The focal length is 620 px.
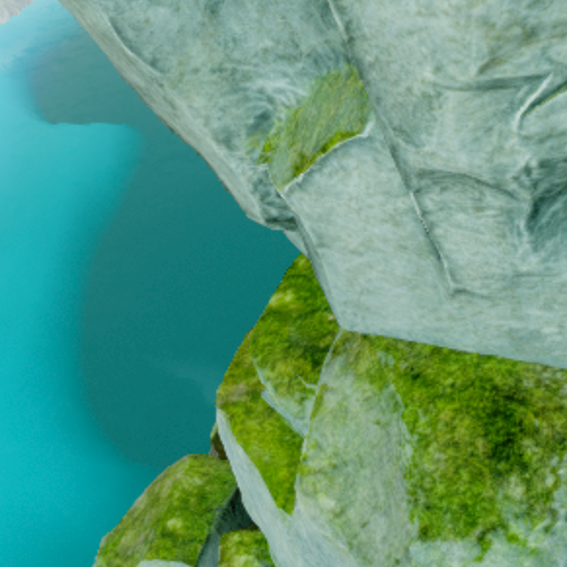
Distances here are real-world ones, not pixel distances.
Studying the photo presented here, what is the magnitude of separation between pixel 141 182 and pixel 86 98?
25207 millimetres

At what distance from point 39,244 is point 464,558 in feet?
115

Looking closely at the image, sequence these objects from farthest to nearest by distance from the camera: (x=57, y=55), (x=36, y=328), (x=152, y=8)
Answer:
(x=57, y=55) > (x=36, y=328) > (x=152, y=8)

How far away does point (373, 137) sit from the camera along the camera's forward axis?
9.33ft

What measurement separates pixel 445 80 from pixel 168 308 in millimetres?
37908

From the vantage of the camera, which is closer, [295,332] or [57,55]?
[295,332]

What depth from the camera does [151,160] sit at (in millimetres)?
43716

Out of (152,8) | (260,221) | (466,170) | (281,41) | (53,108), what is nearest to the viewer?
(466,170)

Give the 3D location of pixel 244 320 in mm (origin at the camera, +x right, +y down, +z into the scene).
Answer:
(-2629, 2276, 38671)

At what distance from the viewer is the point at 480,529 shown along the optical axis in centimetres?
356

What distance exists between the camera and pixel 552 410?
3.62 meters

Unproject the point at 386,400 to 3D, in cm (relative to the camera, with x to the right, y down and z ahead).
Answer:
(58, 71, 400)

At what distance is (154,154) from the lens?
44418 mm

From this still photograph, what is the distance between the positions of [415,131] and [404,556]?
98.9 inches

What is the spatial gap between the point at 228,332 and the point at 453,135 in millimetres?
36405

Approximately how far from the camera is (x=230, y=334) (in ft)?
125

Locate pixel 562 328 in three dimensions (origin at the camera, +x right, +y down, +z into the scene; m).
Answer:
(1.30, 0.22, 3.39)

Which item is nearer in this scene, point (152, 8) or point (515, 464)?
point (152, 8)

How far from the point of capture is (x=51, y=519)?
2296 cm

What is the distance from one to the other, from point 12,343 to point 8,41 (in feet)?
142

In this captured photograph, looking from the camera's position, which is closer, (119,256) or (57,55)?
(119,256)

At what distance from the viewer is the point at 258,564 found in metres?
7.46

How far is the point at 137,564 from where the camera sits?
9674 mm
